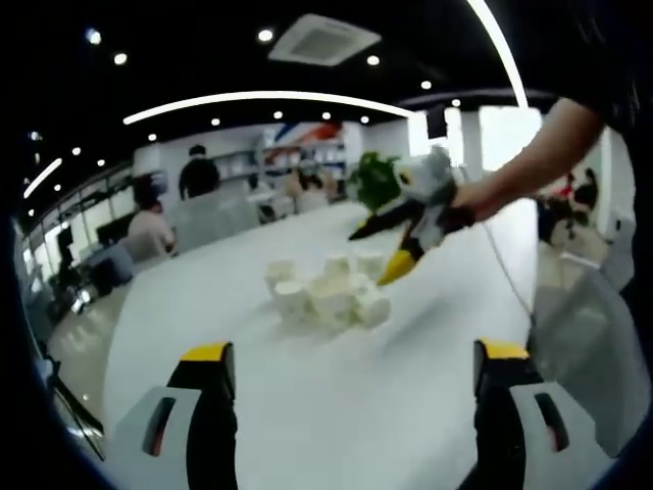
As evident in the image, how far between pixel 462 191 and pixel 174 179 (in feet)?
16.79

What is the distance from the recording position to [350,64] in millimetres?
2787

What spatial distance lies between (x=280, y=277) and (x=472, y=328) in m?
0.36

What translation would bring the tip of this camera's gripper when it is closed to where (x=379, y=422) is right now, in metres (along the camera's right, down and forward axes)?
(0.037, 0.147, 0.069)

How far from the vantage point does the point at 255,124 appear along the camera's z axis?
4.13m

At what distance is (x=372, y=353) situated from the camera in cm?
29.9

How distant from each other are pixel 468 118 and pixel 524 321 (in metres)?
5.71

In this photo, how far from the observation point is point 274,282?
0.40m

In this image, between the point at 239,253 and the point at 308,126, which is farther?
the point at 308,126

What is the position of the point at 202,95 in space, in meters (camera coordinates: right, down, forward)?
(-2.480, -2.630, 2.313)

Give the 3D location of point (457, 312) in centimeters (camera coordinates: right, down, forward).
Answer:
(19.8, 11.3, 35.2)

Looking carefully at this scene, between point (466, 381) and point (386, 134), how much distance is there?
630.4cm

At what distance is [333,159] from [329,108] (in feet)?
4.99

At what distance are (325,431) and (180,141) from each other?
5.37 m

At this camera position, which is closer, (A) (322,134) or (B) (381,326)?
(B) (381,326)

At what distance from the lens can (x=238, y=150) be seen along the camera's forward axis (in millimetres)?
4067

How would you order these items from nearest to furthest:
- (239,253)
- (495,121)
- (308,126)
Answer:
(239,253), (495,121), (308,126)

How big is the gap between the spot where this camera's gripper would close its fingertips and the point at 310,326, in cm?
25.6

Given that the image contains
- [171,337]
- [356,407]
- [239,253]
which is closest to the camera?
[356,407]

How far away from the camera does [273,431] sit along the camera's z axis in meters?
0.18

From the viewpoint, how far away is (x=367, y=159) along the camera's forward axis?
0.79 meters

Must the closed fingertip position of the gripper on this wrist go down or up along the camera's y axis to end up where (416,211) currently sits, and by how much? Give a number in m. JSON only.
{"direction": "up", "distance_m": 0.112}

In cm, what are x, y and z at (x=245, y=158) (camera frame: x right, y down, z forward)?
(-235.1, -209.2, 420.5)

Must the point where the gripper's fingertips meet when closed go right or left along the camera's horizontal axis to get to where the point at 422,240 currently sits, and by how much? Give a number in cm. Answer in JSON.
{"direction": "right", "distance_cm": 9.0}

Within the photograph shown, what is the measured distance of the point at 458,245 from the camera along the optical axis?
2.067 feet

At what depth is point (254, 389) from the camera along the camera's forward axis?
0.24 metres

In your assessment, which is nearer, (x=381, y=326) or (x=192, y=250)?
(x=381, y=326)
